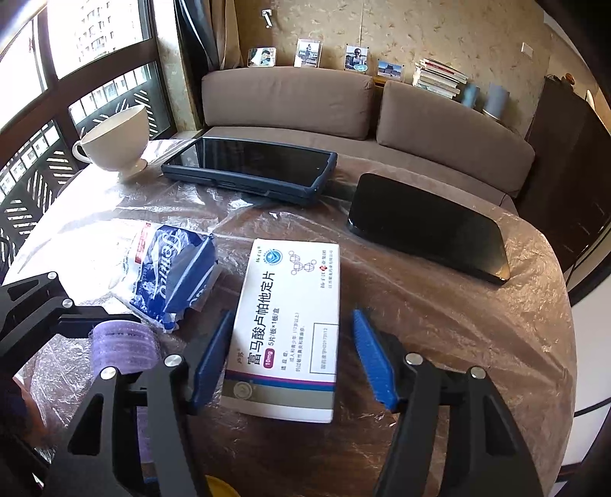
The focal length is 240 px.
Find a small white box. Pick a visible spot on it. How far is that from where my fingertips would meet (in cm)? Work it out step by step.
Where the fingertips would meet: pixel (296, 323), depth: about 12.9 cm
Small white box: pixel (283, 351), depth: about 9.9 cm
Forward = object depth - fingertip depth = 9.9 - 12.9 = -3.0 cm
Right of the fingertips: about -0.6 cm
Down from the fingertips: about 0.5 cm
Total distance = sqrt(forward^2 + right^2 + down^2) = sqrt((-3.0)^2 + (-0.6)^2 + 0.5^2) = 3.1 cm
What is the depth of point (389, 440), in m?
0.084
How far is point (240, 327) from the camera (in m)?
0.105
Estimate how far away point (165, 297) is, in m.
0.106
